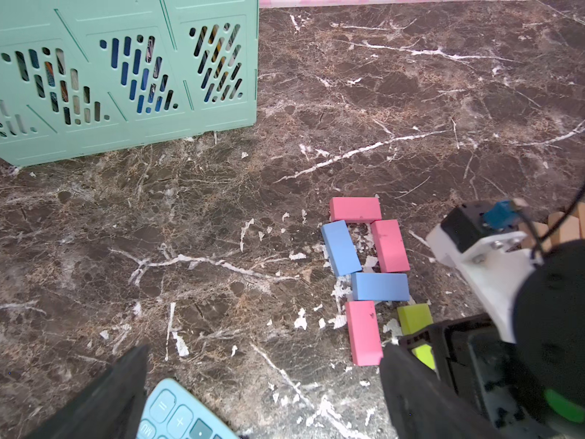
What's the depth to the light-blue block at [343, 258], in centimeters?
28.9 centimeters

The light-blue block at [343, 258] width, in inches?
1.3 inches

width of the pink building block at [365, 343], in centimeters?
3.2 centimeters

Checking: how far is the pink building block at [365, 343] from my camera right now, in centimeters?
26.1 centimeters

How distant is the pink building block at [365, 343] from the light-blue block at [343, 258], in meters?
0.087 meters

